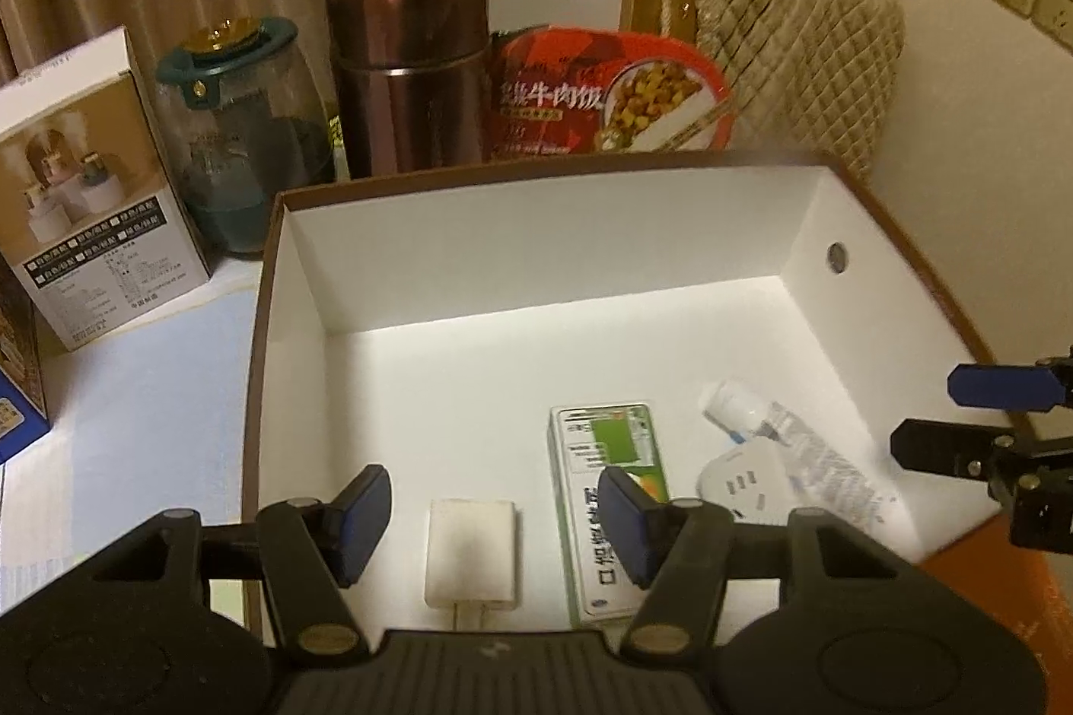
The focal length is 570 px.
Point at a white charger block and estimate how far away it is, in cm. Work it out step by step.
Pixel: (471, 561)
Edge pixels: (425, 564), (519, 564)
Size in the image = 519 - 425 = 94 px
Real size: about 4.3 cm
Distance from the camera = focal length * real size / size in the image = 570 * 4.3 / 94 = 26.1 cm
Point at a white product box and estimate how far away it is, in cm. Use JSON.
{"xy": [81, 185], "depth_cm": 27.8}
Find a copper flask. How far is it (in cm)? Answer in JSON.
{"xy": [409, 63], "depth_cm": 32.6}
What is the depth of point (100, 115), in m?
0.259
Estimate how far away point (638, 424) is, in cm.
28.7
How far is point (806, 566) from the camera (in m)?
0.070
